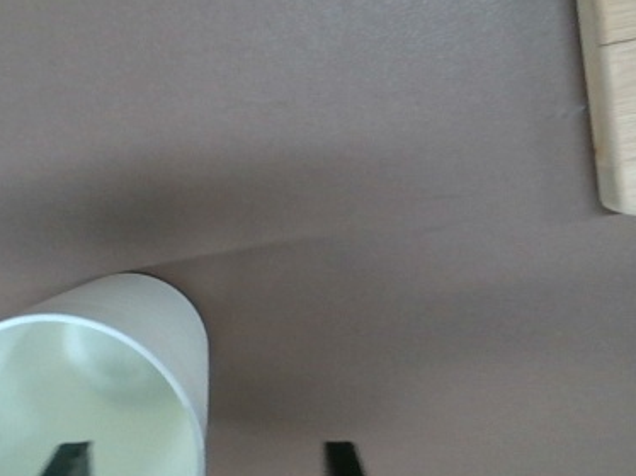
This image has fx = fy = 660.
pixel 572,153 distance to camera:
23.3 centimetres
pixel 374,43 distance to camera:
22.4 centimetres
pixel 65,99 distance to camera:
22.3 centimetres
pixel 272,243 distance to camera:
23.6 centimetres
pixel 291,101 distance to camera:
22.7 centimetres
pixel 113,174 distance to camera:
22.9 centimetres
